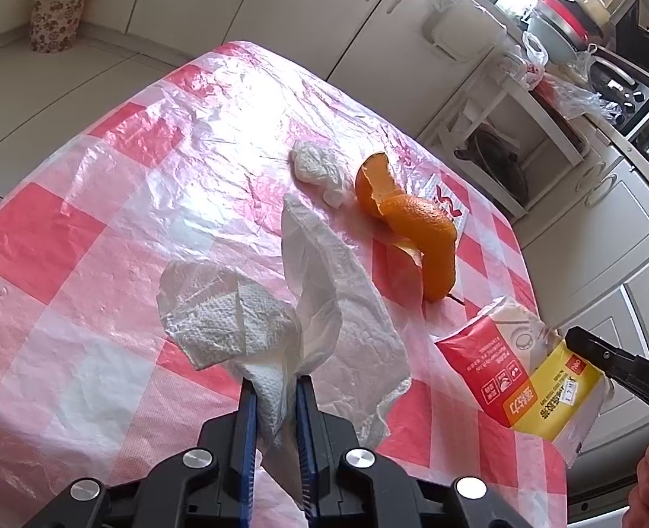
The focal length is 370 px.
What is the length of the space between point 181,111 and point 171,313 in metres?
0.209

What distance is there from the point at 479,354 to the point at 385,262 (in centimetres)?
10.2

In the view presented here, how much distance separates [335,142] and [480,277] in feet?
0.680

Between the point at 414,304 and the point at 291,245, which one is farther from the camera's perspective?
the point at 414,304

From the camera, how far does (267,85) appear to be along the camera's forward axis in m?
0.363

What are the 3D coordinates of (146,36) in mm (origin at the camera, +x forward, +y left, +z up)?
(1014, 595, 840)

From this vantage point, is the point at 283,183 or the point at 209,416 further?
the point at 283,183

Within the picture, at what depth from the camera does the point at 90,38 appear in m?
0.990

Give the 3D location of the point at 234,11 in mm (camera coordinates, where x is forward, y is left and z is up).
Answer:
(960, 256, 832)

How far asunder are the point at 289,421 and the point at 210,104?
10.64 inches

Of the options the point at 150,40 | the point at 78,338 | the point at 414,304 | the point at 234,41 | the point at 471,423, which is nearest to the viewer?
the point at 78,338

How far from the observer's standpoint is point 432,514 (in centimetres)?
6.2

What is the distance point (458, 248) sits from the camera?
38.1cm

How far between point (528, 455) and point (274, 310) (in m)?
0.277

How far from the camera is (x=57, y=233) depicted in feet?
0.471

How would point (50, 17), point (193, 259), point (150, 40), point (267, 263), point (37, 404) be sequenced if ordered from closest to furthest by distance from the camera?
point (37, 404)
point (193, 259)
point (267, 263)
point (50, 17)
point (150, 40)

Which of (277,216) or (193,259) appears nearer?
(193,259)

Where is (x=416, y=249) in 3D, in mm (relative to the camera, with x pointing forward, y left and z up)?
(275, -70, 12)

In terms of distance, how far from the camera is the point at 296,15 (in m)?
0.963

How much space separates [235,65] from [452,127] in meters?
0.925

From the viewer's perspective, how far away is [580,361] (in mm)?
218

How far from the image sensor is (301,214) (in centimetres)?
13.9

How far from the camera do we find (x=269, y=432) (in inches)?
4.13
